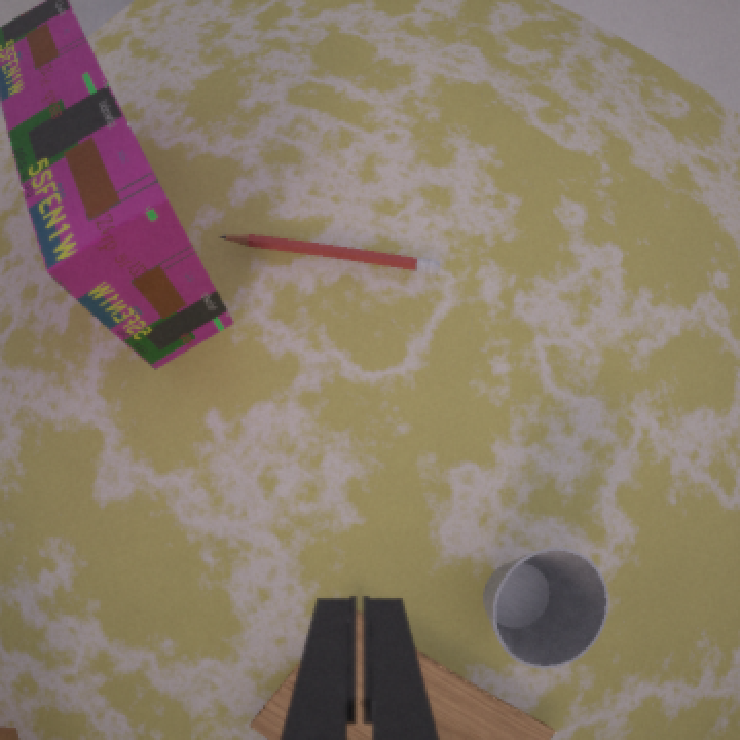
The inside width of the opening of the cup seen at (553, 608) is 4.8 cm.
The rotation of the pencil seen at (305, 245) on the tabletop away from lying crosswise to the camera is 9°.
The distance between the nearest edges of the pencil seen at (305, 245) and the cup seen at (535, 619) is 15.0 cm.
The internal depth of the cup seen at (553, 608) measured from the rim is 4.8 cm.
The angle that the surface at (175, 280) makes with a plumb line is 0°.
